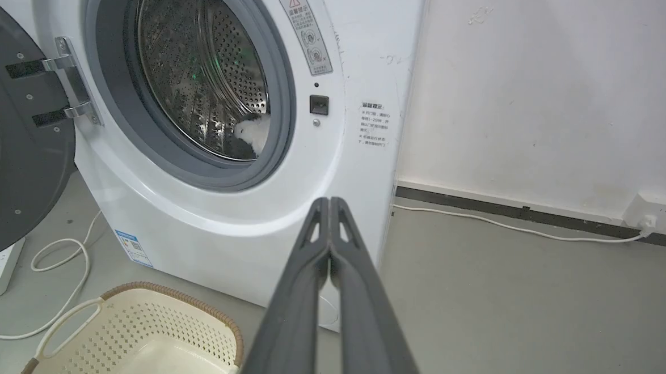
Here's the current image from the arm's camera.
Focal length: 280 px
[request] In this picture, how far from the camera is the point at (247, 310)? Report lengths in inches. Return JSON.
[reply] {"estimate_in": 23.9}
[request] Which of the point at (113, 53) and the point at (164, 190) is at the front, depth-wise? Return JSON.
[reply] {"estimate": "point at (113, 53)"}
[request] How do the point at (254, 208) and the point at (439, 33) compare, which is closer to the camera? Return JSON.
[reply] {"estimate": "point at (254, 208)"}
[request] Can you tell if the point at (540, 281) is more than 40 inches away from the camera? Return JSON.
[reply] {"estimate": false}
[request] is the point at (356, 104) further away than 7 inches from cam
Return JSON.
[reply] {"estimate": true}
